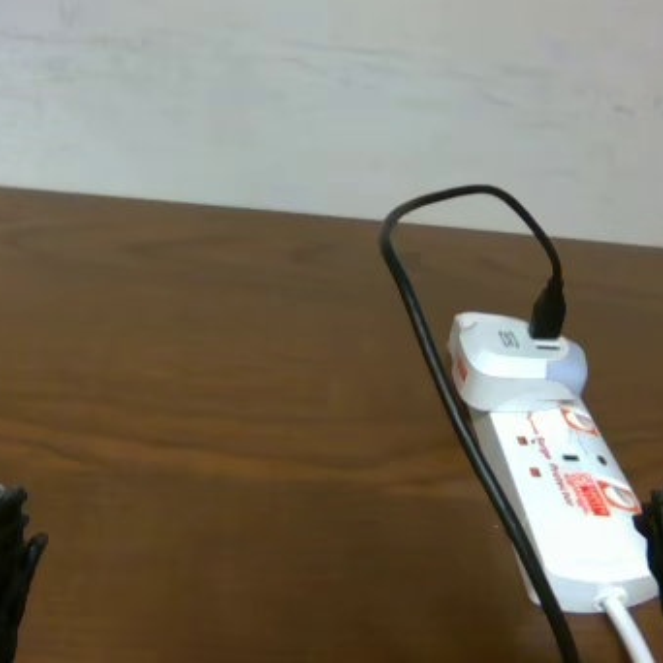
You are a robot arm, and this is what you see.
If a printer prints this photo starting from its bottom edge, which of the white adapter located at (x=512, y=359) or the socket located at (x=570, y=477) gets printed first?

the socket

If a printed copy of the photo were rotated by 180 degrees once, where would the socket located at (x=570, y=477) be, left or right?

left

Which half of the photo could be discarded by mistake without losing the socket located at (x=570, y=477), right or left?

left

